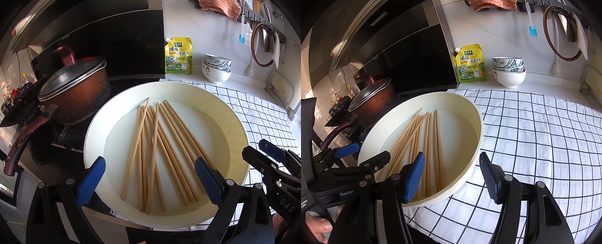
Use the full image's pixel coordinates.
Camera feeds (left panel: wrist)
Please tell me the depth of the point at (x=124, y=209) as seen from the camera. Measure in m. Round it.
about 0.12 m
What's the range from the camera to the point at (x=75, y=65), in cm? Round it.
about 19 cm
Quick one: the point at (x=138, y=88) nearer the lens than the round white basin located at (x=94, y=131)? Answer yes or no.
no
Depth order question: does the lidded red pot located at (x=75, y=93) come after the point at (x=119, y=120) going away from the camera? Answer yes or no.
no
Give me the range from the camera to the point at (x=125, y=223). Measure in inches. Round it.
about 6 in
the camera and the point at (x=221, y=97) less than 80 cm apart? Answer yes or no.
yes
